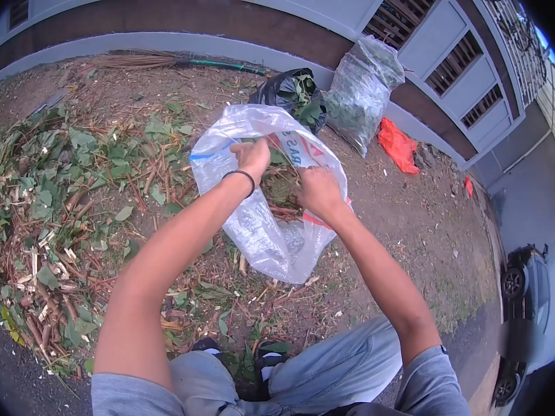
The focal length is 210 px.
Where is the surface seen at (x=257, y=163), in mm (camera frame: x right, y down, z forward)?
(-34, -76, 356)

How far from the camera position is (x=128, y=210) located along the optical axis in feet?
1.876

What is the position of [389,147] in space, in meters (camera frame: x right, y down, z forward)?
(0.936, -0.500, 1.554)

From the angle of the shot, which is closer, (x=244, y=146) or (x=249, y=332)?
(x=244, y=146)

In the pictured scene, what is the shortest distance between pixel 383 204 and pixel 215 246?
1016 millimetres

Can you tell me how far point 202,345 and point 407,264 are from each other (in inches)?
45.85

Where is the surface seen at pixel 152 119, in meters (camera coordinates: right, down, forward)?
(-0.566, -0.411, 0.795)

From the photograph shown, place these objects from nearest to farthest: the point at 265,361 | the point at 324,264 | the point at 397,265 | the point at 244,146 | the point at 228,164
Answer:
the point at 397,265 < the point at 244,146 < the point at 228,164 < the point at 265,361 < the point at 324,264

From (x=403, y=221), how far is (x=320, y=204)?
1168 millimetres

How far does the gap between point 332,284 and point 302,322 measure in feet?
0.684

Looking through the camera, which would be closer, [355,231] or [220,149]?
[355,231]

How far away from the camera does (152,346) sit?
0.156 meters

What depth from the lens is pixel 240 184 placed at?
13.01 inches

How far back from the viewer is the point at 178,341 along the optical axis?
0.488 meters

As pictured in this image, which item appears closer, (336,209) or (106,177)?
(336,209)

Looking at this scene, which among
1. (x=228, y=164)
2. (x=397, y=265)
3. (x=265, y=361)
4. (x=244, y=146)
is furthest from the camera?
(x=265, y=361)

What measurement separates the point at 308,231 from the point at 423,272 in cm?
121.3

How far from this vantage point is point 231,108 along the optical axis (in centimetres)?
51.6

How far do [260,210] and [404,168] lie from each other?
1.617 meters

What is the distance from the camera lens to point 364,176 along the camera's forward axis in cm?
125.1

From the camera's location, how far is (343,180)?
15.99 inches

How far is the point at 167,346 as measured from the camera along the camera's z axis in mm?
457

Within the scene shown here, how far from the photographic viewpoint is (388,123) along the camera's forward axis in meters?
1.602
